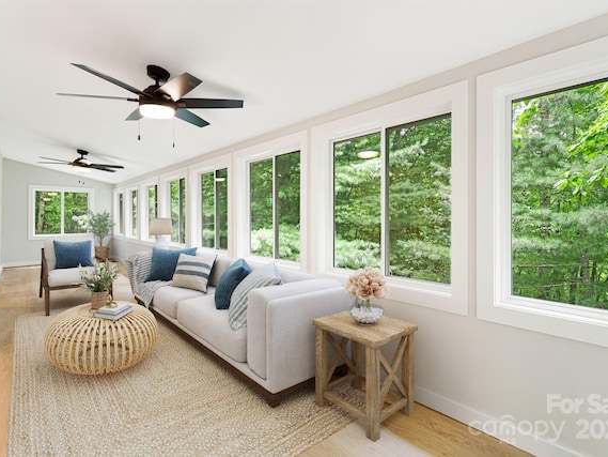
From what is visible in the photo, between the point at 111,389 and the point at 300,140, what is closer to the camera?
the point at 111,389

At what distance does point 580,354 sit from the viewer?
1.71m

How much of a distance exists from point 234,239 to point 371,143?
2.56m

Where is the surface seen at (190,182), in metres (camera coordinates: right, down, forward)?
(-2.02, -0.82, 6.00)

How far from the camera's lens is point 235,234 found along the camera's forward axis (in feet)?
15.8

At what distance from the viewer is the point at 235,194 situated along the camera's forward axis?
478 cm

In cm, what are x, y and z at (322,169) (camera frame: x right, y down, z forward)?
(19, -61, 345)

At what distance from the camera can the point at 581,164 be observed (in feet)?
6.07

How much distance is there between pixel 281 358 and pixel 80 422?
1.32 m

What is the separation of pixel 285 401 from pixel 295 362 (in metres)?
0.30

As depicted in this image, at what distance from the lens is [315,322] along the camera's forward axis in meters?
2.32

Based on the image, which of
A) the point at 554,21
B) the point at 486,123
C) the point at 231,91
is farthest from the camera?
the point at 231,91

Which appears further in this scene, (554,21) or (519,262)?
(519,262)

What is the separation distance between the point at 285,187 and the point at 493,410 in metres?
3.05

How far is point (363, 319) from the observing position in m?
2.23

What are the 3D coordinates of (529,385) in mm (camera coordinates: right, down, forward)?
(1325, 921, 1891)

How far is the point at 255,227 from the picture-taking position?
15.5 ft

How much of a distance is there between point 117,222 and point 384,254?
959 centimetres

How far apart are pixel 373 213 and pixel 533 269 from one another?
137 centimetres

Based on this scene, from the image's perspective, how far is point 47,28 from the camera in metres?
2.58

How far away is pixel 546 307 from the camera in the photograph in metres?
1.94

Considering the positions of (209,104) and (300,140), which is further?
(300,140)

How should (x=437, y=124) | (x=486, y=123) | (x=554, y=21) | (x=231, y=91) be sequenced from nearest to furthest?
1. (x=554, y=21)
2. (x=486, y=123)
3. (x=437, y=124)
4. (x=231, y=91)
